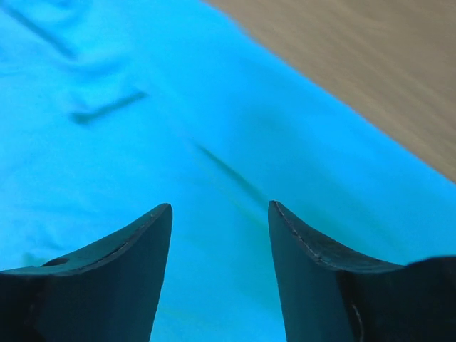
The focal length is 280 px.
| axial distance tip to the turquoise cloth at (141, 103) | 12.6 cm |
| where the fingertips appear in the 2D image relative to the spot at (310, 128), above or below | below |
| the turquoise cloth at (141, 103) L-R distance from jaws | left 7.2 cm |
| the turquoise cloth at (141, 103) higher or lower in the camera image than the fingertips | higher |
